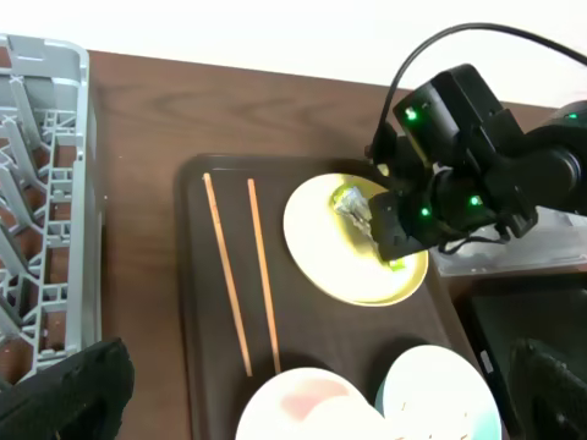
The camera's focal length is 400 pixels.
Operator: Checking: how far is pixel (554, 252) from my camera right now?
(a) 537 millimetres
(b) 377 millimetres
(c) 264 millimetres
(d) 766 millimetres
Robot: a
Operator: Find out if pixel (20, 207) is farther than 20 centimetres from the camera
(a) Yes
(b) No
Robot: a
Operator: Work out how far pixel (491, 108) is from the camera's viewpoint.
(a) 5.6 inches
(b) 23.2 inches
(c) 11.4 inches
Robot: c
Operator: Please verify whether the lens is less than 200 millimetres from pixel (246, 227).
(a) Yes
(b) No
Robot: b
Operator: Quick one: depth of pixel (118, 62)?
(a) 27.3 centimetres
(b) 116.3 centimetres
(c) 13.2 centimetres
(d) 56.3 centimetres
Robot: d
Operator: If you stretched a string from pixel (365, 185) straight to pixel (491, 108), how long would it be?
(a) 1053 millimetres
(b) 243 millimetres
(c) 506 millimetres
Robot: b
